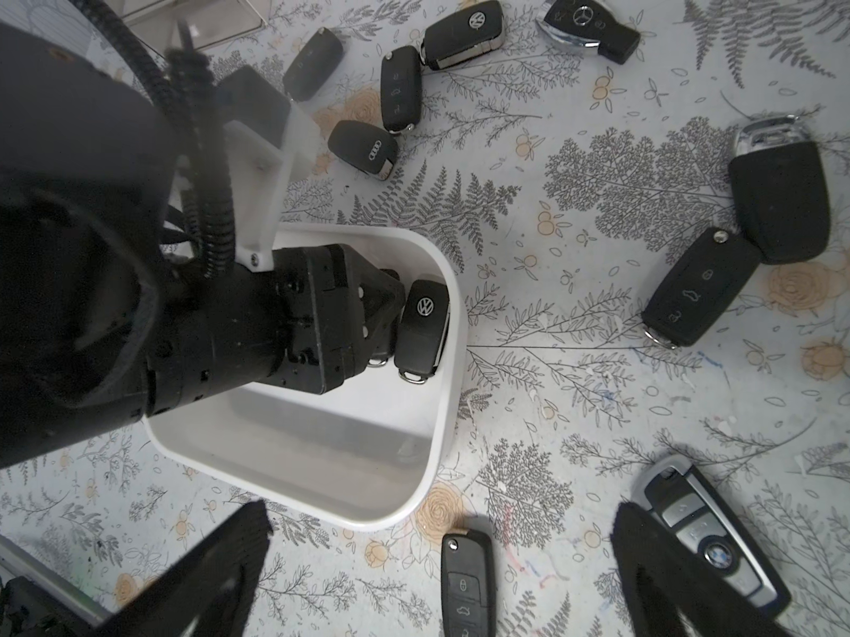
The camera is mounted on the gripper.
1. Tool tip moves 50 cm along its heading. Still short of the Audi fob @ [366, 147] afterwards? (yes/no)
No.
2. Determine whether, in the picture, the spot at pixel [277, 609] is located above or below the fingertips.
Below.
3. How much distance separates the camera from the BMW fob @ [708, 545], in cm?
18.4 cm.
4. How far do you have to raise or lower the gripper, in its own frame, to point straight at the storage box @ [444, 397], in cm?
Down 3.4 cm.
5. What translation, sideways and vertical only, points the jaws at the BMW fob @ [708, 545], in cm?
Right 13.8 cm / down 9.2 cm.
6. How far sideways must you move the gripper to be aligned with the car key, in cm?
Left 1.3 cm.
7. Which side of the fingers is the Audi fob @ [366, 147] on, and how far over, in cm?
Left 6.2 cm.
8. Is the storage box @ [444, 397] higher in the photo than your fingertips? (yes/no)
Yes.
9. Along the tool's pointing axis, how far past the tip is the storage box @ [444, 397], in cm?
9.2 cm.
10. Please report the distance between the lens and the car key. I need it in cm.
25.2 cm.
